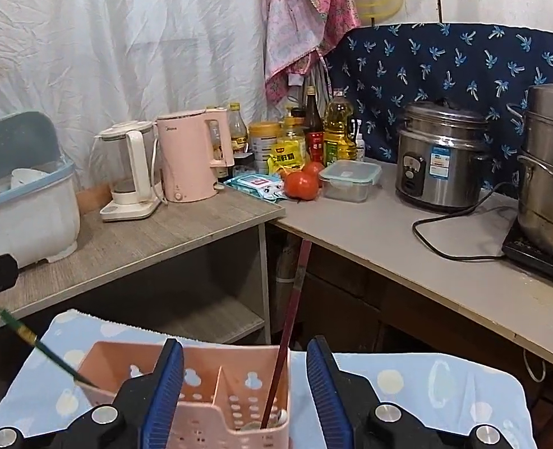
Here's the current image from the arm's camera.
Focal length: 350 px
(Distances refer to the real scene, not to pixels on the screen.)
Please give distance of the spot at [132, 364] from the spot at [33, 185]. roughly 435 millimeters
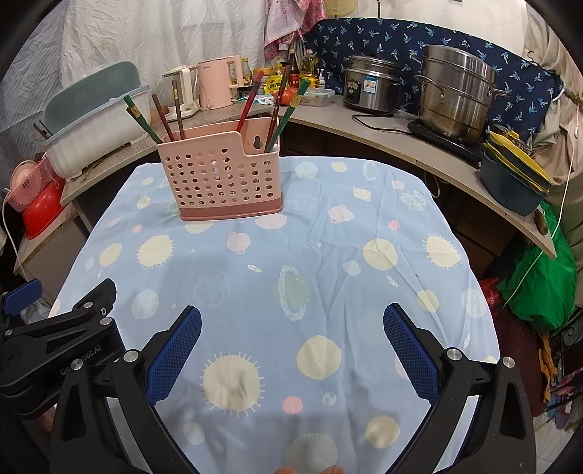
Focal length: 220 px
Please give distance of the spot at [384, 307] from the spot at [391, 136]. roughly 593 millimeters
